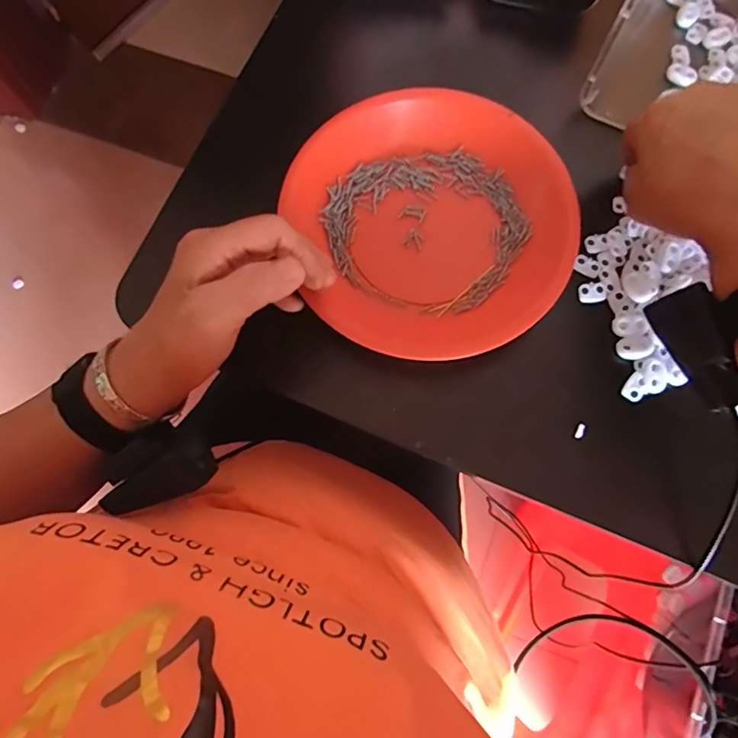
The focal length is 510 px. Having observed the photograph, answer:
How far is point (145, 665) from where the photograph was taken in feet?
0.611

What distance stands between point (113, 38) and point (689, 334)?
1.629m

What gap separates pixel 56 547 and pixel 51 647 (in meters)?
0.048

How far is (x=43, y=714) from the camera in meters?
0.174

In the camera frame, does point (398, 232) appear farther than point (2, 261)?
No

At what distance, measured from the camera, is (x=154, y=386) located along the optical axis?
10.64 inches

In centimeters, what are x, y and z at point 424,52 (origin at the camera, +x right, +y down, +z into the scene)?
(4.9, -28.3, 45.9)

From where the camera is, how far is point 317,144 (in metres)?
0.361

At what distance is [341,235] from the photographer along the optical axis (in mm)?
365

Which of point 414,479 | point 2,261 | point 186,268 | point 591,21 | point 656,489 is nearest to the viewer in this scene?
point 186,268

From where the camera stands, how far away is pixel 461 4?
0.423 metres

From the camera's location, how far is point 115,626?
199 millimetres

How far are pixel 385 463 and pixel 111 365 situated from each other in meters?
0.322

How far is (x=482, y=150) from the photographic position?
1.221ft

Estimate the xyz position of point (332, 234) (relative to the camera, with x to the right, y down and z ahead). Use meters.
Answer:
(-0.026, -0.096, 0.364)

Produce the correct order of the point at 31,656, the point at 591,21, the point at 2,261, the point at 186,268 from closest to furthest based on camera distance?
the point at 31,656 < the point at 186,268 < the point at 591,21 < the point at 2,261

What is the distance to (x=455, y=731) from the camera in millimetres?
209

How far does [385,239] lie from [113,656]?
0.940 ft

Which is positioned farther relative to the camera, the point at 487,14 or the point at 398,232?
the point at 487,14

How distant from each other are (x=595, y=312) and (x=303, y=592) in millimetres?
260

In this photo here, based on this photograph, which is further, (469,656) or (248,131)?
(248,131)

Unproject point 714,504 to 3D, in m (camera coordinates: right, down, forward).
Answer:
(0.218, 0.085, 0.323)

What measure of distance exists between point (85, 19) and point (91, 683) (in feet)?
5.639
